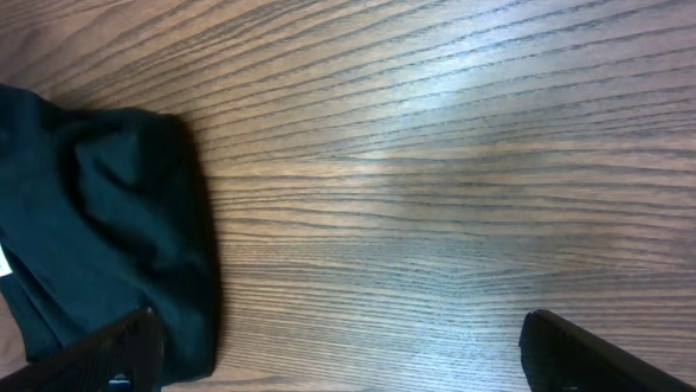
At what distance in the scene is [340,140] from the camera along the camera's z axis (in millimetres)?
237

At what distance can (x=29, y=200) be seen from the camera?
0.25 m

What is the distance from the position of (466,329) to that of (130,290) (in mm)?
224

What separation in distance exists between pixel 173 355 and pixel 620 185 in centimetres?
30.5

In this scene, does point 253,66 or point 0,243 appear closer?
point 253,66

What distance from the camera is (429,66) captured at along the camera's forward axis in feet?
0.69

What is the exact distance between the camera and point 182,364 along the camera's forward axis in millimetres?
286

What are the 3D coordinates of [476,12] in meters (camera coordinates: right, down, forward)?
(0.067, -0.096, 0.198)

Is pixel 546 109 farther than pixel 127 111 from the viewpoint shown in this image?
No

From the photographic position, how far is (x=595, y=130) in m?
0.19

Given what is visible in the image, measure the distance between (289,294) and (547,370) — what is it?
0.21 metres

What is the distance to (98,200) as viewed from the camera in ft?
0.81

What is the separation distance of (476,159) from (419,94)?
48 millimetres

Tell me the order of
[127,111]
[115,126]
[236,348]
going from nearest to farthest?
[115,126]
[127,111]
[236,348]

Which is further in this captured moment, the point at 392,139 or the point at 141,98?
the point at 141,98

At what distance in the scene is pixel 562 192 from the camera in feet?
0.67

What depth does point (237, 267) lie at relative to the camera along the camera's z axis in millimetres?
283

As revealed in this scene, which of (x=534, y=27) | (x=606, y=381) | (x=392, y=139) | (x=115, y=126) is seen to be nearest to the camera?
(x=606, y=381)

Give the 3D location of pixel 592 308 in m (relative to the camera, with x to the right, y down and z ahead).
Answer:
(0.135, 0.062, 0.214)

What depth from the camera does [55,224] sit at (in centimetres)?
25.2

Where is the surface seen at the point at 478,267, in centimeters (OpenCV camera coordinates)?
(7.7, 4.2, 22.8)

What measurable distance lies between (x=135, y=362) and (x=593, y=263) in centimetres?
21.9

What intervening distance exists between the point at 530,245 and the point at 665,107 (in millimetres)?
92
